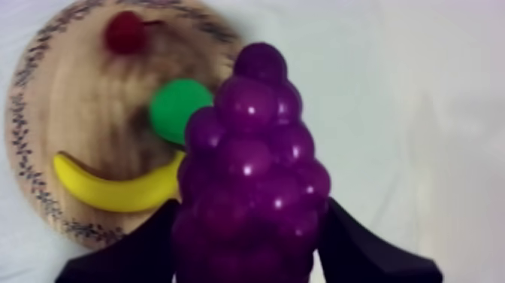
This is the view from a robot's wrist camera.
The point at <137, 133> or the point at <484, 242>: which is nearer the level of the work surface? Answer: It's the point at <137, 133>.
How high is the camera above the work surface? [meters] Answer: The camera is at 0.324 metres.
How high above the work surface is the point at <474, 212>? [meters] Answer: Its height is 0.103 metres.
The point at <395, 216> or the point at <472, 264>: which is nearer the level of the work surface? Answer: It's the point at <395, 216>.
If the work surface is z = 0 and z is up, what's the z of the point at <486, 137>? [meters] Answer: Its height is 0.127 metres.
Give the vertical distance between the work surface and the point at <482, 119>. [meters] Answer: Its height is 0.124 metres.
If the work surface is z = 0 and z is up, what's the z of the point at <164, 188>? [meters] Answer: Its height is 0.028 metres.
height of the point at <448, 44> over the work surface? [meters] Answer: It's 0.091 metres up.
